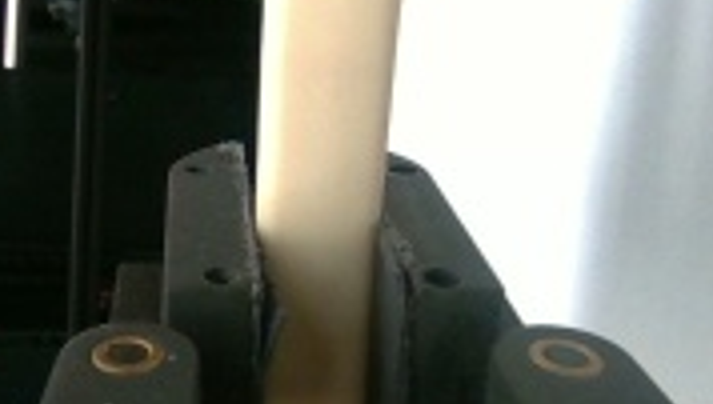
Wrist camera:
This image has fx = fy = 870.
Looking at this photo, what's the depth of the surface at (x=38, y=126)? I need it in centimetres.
142.4 cm
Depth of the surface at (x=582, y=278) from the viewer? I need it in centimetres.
23.2 cm
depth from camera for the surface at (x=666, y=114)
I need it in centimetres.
20.4 cm
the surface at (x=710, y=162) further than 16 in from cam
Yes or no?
No
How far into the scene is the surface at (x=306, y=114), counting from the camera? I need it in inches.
3.3 in
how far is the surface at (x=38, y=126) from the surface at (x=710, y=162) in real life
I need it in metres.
1.384 m
